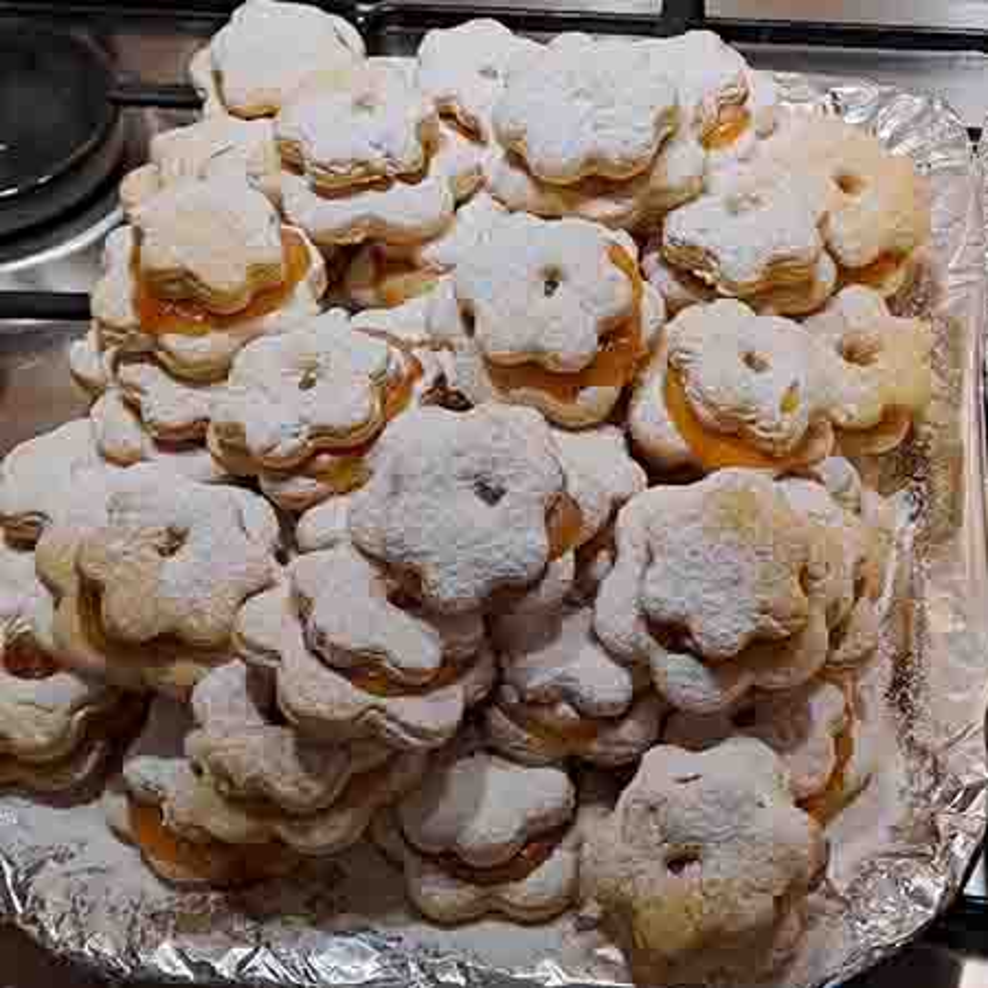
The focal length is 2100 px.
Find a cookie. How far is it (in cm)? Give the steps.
Pixel: (354, 690)
Opposite edges: (236, 644), (462, 721)
Apparent size = √((462 - 236)² + (721 - 644)²) = 239 px
Real size ≈ 5.6 cm
Distance = focal length · real size / apparent size = 2100 · 5.6 / 239 = 49.2 cm
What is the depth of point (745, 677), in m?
0.507
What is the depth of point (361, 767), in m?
0.512
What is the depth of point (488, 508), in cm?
48.5
